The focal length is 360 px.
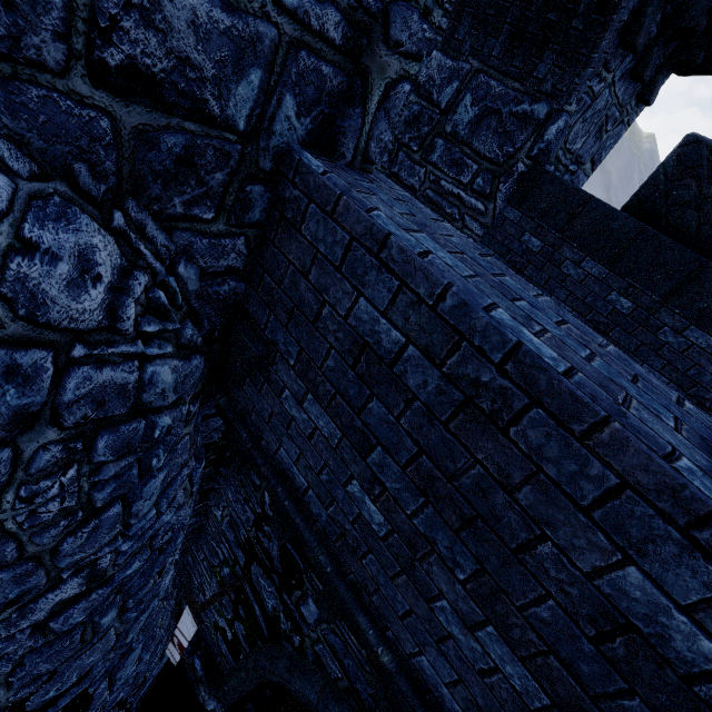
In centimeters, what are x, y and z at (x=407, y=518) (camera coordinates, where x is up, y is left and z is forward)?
(-109, -34, 237)

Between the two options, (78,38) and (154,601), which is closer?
(78,38)

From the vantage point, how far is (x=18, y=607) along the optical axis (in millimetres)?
2719

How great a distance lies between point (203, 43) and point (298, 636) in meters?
6.14

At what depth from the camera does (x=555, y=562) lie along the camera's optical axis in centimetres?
176

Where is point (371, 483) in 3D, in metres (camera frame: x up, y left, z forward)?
(-0.91, -0.11, 2.55)

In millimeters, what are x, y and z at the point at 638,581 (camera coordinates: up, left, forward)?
(-969, -1213, 1531)

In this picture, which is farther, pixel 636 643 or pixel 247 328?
pixel 247 328

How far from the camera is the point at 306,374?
281 cm

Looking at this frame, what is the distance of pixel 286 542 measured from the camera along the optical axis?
4.53m

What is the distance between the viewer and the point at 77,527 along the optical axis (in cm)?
266

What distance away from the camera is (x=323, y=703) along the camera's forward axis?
4.28 metres

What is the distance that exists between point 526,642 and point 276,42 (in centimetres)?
362

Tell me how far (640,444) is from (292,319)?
224 cm

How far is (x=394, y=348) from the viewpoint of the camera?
2180 millimetres

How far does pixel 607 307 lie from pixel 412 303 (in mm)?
3676

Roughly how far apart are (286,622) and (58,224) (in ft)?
17.8

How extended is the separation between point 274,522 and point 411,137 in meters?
5.96

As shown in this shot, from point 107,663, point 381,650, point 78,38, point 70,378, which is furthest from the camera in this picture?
point 107,663

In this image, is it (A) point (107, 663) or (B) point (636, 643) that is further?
(A) point (107, 663)

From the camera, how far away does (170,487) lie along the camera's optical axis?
12.2ft

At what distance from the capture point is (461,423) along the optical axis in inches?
77.4

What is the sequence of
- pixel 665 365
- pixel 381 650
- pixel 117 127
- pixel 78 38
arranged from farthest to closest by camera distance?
1. pixel 665 365
2. pixel 381 650
3. pixel 117 127
4. pixel 78 38
